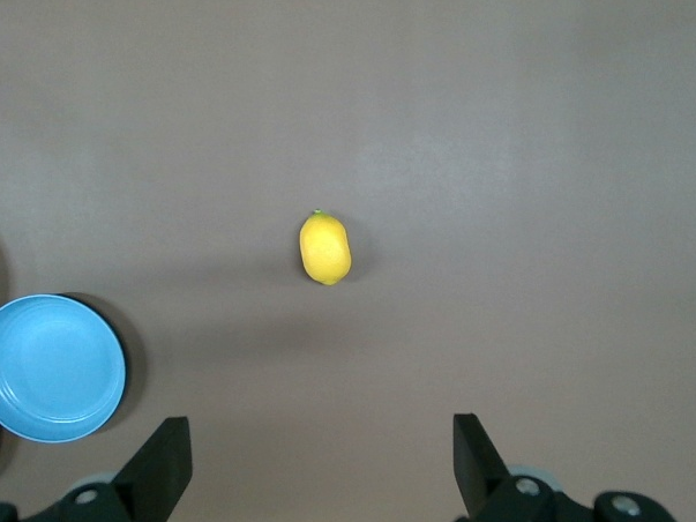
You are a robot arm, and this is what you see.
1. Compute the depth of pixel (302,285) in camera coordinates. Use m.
0.59 m
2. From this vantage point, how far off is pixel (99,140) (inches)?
22 in
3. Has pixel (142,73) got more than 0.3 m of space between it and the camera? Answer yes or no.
Yes
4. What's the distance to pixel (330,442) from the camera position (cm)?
61 cm
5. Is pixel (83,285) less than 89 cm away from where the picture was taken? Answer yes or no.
Yes
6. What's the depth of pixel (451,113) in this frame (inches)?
22 in
